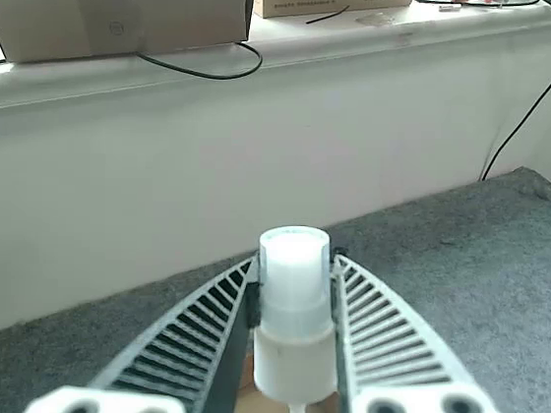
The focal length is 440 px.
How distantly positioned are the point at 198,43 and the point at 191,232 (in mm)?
225

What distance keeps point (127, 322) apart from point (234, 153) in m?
0.210

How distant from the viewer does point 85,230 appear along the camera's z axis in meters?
0.446

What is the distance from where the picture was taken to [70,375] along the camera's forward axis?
41.9cm

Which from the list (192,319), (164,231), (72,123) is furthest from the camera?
(164,231)

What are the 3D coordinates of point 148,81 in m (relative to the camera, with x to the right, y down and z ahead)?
(-0.105, -0.104, 0.367)

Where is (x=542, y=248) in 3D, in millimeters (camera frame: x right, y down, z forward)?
(337, 53, 563)

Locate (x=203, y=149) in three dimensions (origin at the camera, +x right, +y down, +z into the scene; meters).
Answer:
(-0.074, -0.058, 0.456)

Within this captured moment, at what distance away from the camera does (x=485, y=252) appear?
0.559 meters

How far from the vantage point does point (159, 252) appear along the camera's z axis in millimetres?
501

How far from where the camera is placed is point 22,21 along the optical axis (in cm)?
30.1

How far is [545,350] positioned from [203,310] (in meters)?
0.447

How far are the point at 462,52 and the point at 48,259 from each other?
0.522m

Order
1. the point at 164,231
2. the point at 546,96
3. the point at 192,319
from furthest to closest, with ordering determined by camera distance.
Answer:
the point at 546,96
the point at 164,231
the point at 192,319

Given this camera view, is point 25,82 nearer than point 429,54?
Yes

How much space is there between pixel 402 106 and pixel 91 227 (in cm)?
38.3

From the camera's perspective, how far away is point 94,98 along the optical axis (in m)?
0.382

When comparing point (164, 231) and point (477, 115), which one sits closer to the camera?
point (164, 231)

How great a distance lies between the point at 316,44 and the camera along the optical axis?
42.3 centimetres

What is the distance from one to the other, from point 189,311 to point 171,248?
0.403 meters

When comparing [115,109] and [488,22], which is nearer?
[115,109]

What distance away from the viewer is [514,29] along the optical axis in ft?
1.788

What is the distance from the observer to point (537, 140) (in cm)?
71.3
